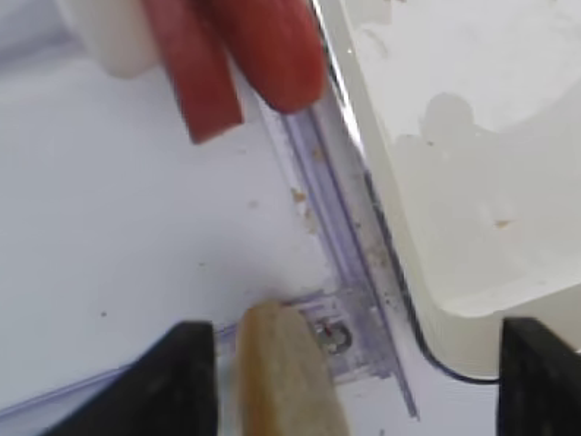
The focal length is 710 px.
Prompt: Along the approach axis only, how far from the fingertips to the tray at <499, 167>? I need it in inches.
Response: About 4.8 inches.

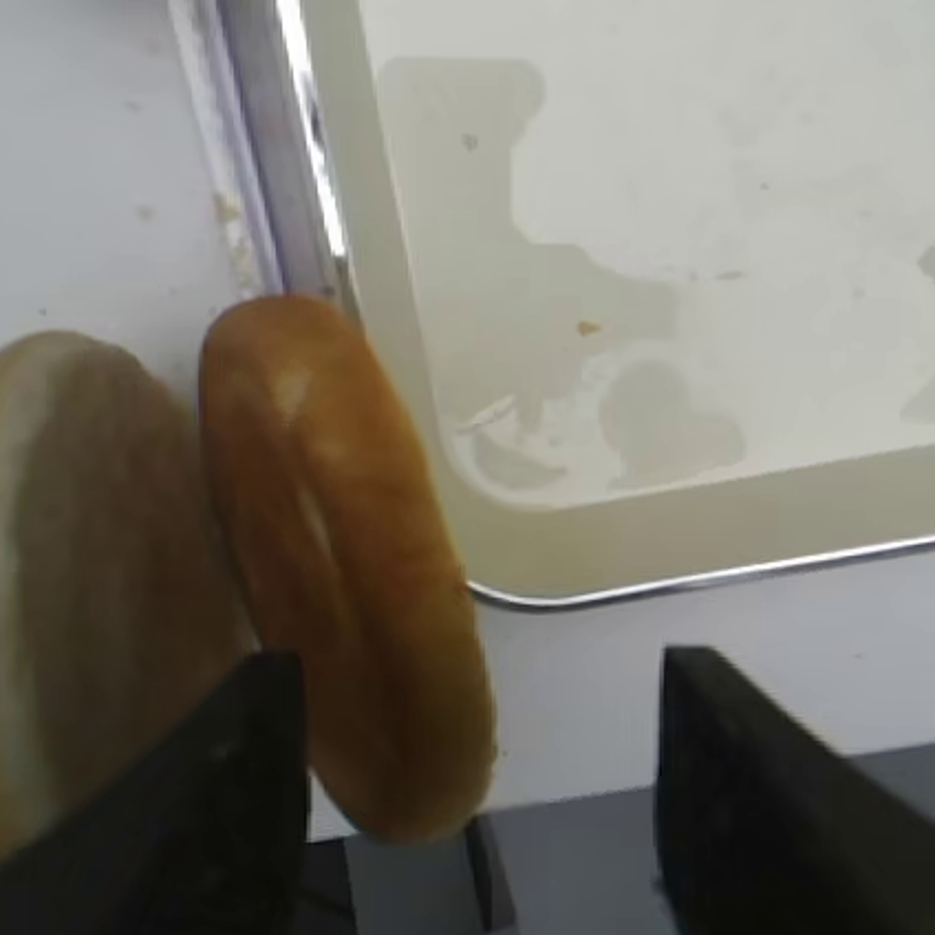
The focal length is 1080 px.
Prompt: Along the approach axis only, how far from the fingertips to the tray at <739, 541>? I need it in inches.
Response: About 3.2 inches.

